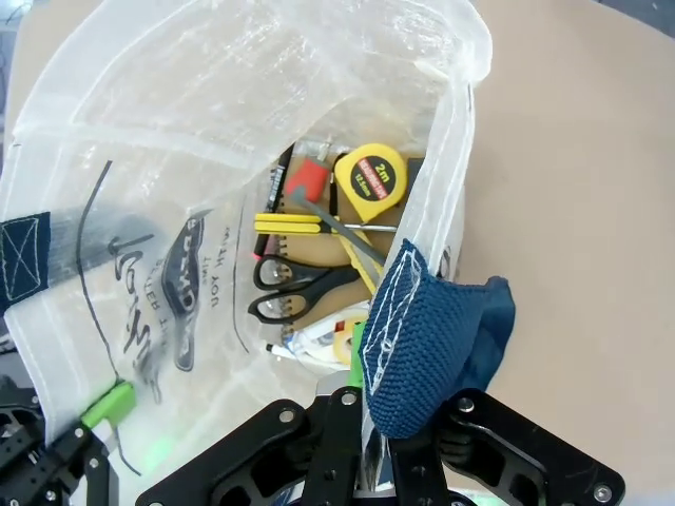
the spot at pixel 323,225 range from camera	14.4 inches
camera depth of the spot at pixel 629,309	13.8 inches
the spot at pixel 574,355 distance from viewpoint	14.8 inches
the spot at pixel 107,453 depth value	5.9 inches
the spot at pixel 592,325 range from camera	14.3 inches
